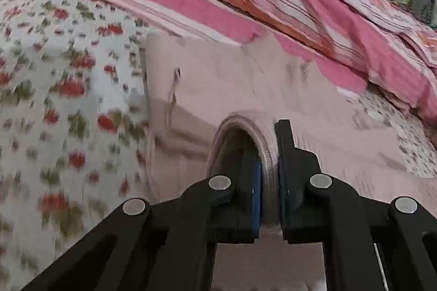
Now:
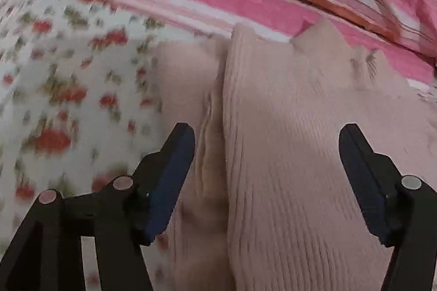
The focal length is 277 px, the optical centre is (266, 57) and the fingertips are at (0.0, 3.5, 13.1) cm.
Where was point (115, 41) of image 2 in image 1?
[114, 31]
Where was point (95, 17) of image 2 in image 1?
[99, 12]
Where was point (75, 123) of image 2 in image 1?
[87, 80]
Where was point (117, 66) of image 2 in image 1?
[116, 48]
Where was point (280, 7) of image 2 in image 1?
[235, 21]
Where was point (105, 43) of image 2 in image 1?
[107, 31]
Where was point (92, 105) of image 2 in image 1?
[99, 71]
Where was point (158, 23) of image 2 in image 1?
[144, 23]
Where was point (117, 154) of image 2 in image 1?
[115, 103]
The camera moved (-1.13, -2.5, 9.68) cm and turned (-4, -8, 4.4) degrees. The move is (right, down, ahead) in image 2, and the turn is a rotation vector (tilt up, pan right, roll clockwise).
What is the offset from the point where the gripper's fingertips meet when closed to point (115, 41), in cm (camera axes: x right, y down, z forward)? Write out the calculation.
Same point in image 1: (114, 31)
Lens distortion: too large to triangulate
Depth by eye ~ 20.8 cm
Right of the camera ~ -12.8 cm
Down from the camera ~ -1.4 cm
Offset = (right, down, depth) - fingertips = (-12.8, -1.4, 20.8) - (0.0, 3.5, 13.1) = (-12.8, -4.9, 7.7) cm
Is that point where the fingertips would close? no
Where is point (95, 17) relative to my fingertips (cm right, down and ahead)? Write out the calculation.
Same point in image 1: (99, 12)
Lens distortion: too large to triangulate
Depth by eye ~ 21.3 cm
Right of the camera ~ -15.4 cm
Down from the camera ~ -3.6 cm
Offset = (right, down, depth) - fingertips = (-15.4, -3.6, 21.3) - (0.0, 3.5, 13.1) = (-15.4, -7.1, 8.2) cm
Is that point where the fingertips would close? no
